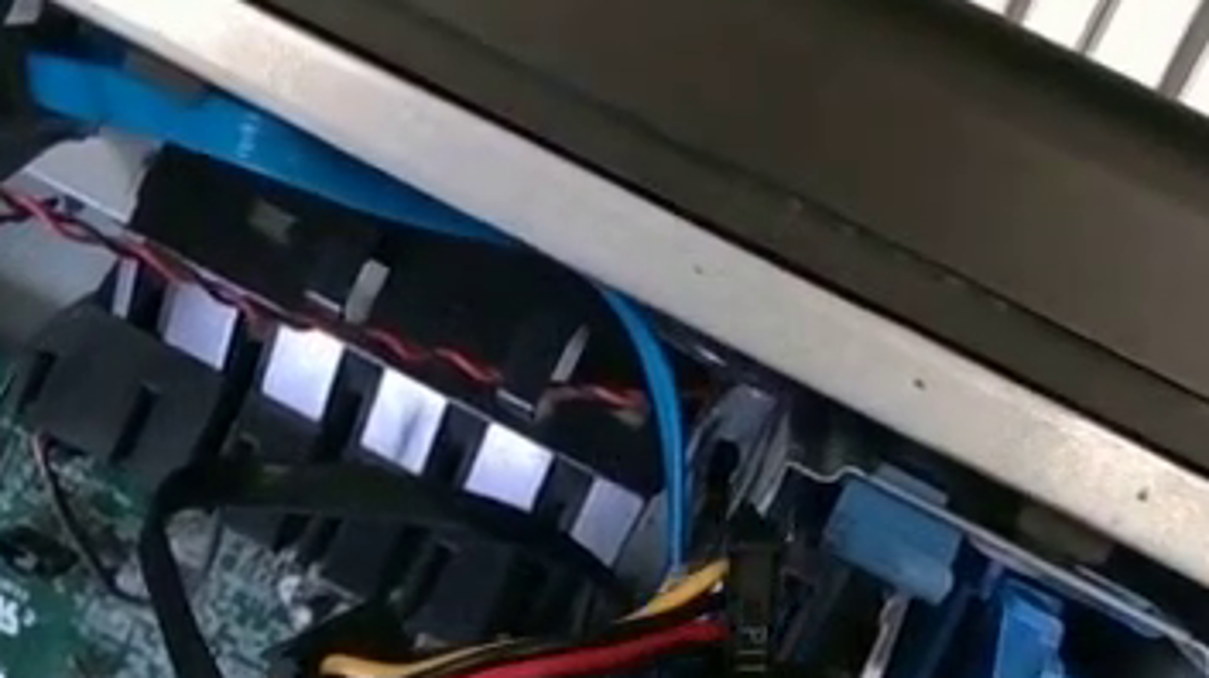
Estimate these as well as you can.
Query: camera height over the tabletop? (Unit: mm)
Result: 335mm.
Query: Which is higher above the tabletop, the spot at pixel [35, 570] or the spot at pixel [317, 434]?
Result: The spot at pixel [317, 434].
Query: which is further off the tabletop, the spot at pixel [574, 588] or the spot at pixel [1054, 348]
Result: The spot at pixel [1054, 348].
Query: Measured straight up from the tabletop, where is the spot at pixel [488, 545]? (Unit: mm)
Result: 103mm.
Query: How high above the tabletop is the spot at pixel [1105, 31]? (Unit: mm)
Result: 0mm.
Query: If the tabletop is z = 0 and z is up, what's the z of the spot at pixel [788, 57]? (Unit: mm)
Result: 178mm.
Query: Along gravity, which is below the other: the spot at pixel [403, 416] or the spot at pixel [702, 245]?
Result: The spot at pixel [403, 416].
